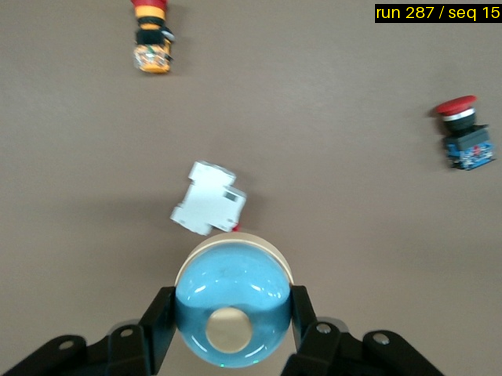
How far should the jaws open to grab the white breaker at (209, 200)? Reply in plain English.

A gripper closing on the white breaker at (209, 200) needs an opening of about 2.5 inches.

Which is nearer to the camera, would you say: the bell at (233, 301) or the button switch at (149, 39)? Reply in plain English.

Comparing the bell at (233, 301) and the button switch at (149, 39), the smaller distance from the camera belongs to the bell.

